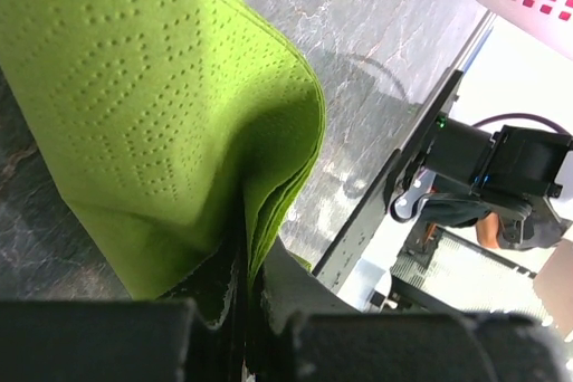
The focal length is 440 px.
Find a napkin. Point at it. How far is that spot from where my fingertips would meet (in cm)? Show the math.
Where the fingertips would meet: pixel (250, 224), depth ≈ 14.9 cm
Napkin: pixel (172, 113), depth ≈ 8.6 cm
Ahead = object depth - fingertip depth = 8.6 - 14.9 = -6.3 cm
Right of the fingertips ≈ -1.5 cm
Down from the fingertips ≈ -3.0 cm
Distance = sqrt(ahead^2 + right^2 + down^2) = sqrt((-6.3)^2 + (-1.5)^2 + (-3.0)^2) = 7.1 cm
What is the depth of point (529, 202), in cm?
41.7
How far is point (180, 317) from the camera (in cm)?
3.5
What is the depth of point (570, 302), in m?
0.988
